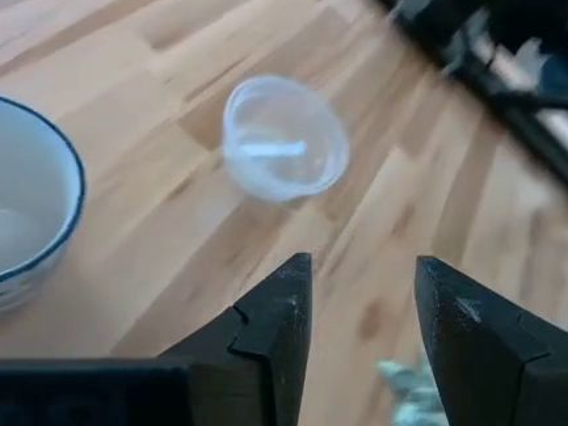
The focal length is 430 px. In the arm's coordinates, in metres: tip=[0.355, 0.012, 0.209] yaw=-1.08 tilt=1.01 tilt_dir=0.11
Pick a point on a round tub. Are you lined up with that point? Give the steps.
Round tub: at (285, 135)
Where the gripper would land if it went straight down: (174, 390)
Gap right in the picture ≈ 0.056 m
Gap up in the picture ≈ 0.228 m
Picture right, in the arm's axes = (cos(yaw), sin(yaw)) = (cos(-1.08), sin(-1.08)) = (0.471, -0.882)
Picture up, in the arm's axes = (-sin(yaw), cos(yaw)) = (0.882, 0.471)
Move = gap right × picture right + gap up × picture up = 0.056 × (0.471, -0.882) + 0.228 × (0.882, 0.471) = (0.227, 0.058) m
New position = tip + move = (0.355, 0.012) + (0.227, 0.058) = (0.582, 0.070) m
Length of the move = √(0.227² + 0.058²) = 0.234 m
Lined up (within 0.02 m)? 0.234 ≥ 0.02, so no
